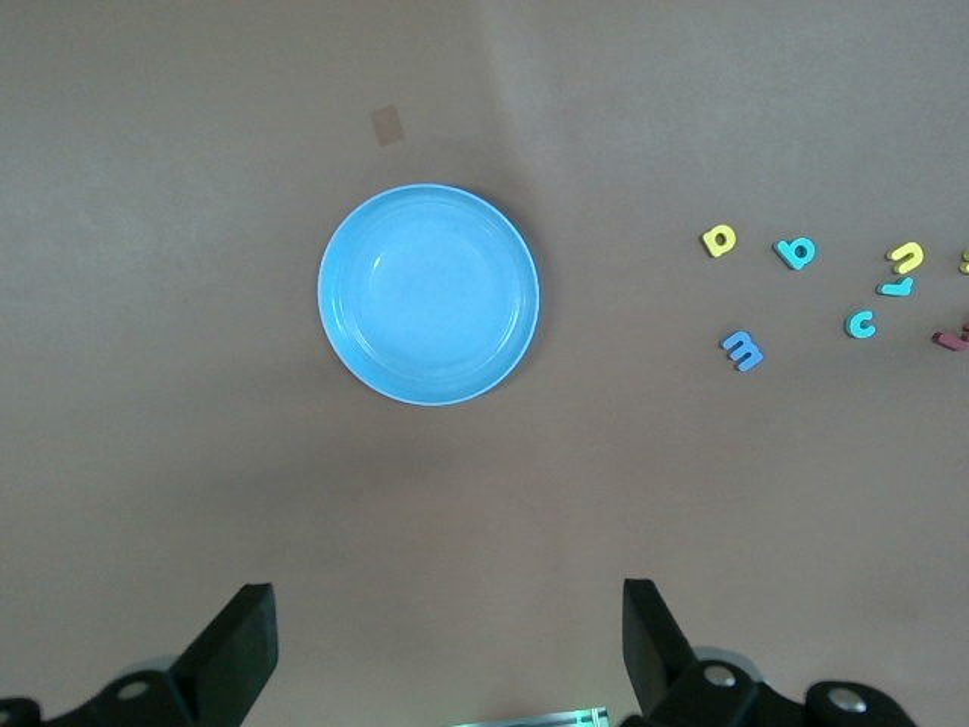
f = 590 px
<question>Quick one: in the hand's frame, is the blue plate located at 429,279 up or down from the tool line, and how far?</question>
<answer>11.2 centimeters up</answer>
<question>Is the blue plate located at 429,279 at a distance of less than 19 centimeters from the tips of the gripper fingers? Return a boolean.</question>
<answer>False</answer>
